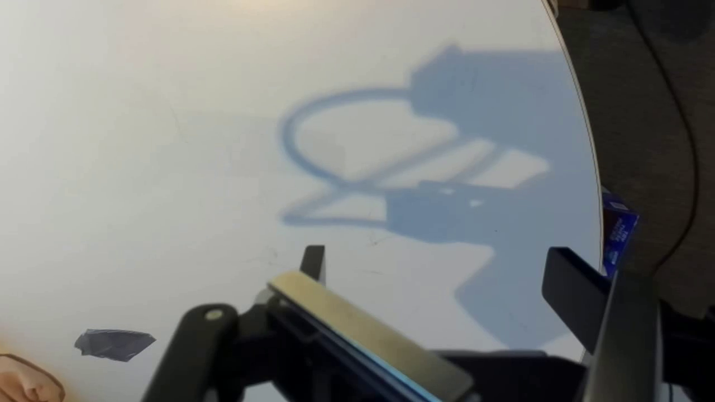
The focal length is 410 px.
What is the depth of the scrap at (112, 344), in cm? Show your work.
True size ≈ 6.4 cm
Endpoints: (76, 340), (145, 348)
Apparent size = √((145 − 76)² + (348 − 340)²) = 69 px
Distance = focal length × true size ÷ apparent size = 410 × 6.4 ÷ 69 = 38.0 cm
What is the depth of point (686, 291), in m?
1.163
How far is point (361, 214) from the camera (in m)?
0.292
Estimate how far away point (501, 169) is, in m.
0.268
